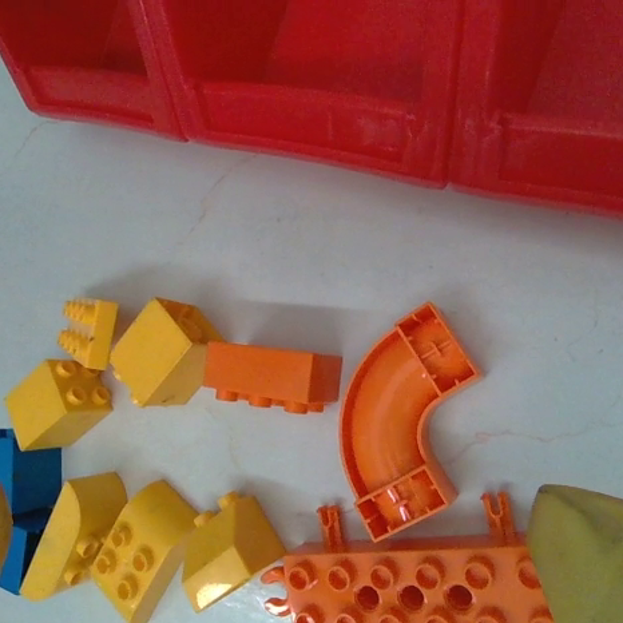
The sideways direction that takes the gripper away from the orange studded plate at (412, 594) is left.
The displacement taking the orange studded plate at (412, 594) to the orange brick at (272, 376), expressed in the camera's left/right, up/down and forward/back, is 49 mm left, 75 mm up and 17 mm forward.
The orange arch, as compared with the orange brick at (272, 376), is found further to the right in the image.
